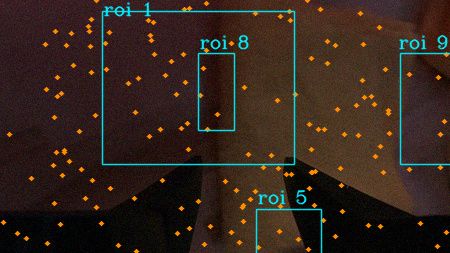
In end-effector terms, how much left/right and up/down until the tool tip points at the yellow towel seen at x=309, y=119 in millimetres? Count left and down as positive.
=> (-48, -7)
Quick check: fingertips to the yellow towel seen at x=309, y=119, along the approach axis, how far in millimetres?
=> 55
